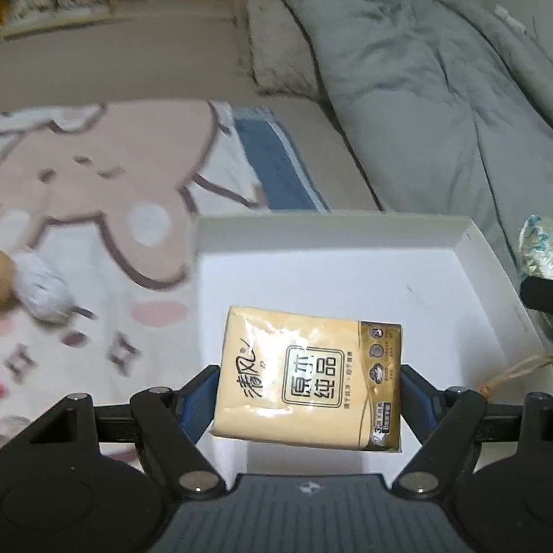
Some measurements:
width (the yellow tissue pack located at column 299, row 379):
6.3 centimetres.
